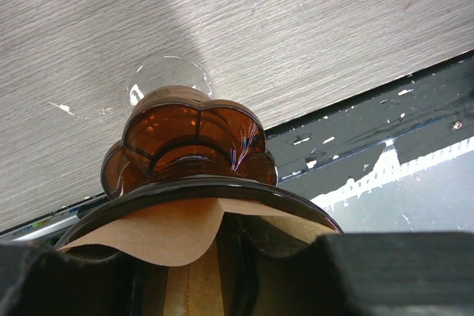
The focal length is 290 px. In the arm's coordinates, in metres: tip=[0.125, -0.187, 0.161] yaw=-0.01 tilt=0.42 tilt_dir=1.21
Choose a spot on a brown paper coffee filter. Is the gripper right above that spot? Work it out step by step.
Brown paper coffee filter: at (166, 234)
Where the gripper would land: (173, 104)
Error right in the image ≈ -0.016 m
Error up in the image ≈ 0.029 m (as if seen from straight overhead; perspective puts the point's pixel below the landing spot)
Image right, in the arm's axes = (cos(yaw), sin(yaw)) = (cos(-0.01), sin(-0.01)) = (1.000, -0.010)
Image up, in the arm's axes = (-sin(yaw), cos(yaw)) = (0.010, 1.000)
Move = error right × image right + error up × image up = -0.016 × (1.000, -0.010) + 0.029 × (0.010, 1.000) = (-0.016, 0.029) m
Goal = tip + move = (0.125, -0.187) + (-0.016, 0.029) = (0.109, -0.158) m
Length of the move = √((-0.016)² + 0.029²) = 0.033 m
Lined up (within 0.02 m)? 0.033 ≥ 0.02, so no
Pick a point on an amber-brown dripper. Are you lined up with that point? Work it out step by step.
Amber-brown dripper: at (192, 135)
Where the gripper would land: (173, 104)
Error right in the image ≈ 0.001 m
Error up in the image ≈ 0.028 m (as if seen from straight overhead; perspective puts the point's pixel below the landing spot)
Image right, in the arm's axes = (cos(yaw), sin(yaw)) = (cos(-0.01), sin(-0.01)) = (1.000, -0.010)
Image up, in the arm's axes = (-sin(yaw), cos(yaw)) = (0.010, 1.000)
Move = error right × image right + error up × image up = 0.001 × (1.000, -0.010) + 0.028 × (0.010, 1.000) = (0.001, 0.028) m
Goal = tip + move = (0.125, -0.187) + (0.001, 0.028) = (0.126, -0.159) m
Length of the move = √(0.001² + 0.028²) = 0.028 m
Lined up (within 0.02 m)? 0.028 ≥ 0.02, so no
